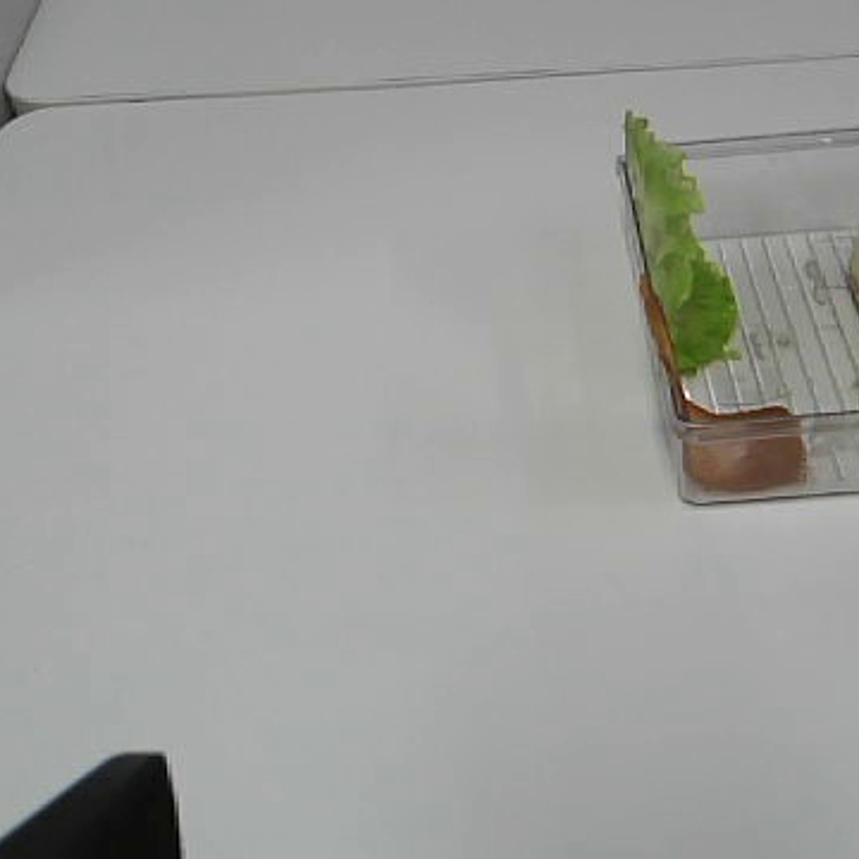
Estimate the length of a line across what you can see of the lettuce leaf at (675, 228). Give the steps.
Real size: about 11.0 cm
Edges: (645, 120), (712, 359)
Size in the image = sqrt((712 - 645)^2 + (359 - 120)^2) = 248 px
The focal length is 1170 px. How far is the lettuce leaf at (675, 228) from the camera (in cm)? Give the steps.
Depth = focal length * real size / size in the image = 1170 * 11.0 / 248 = 51.9 cm
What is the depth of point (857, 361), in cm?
52.5
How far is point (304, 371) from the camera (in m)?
0.533
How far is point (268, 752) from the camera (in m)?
0.405
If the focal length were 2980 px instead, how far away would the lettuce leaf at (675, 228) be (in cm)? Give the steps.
Depth = focal length * real size / size in the image = 2980 * 11.0 / 248 = 132.2 cm
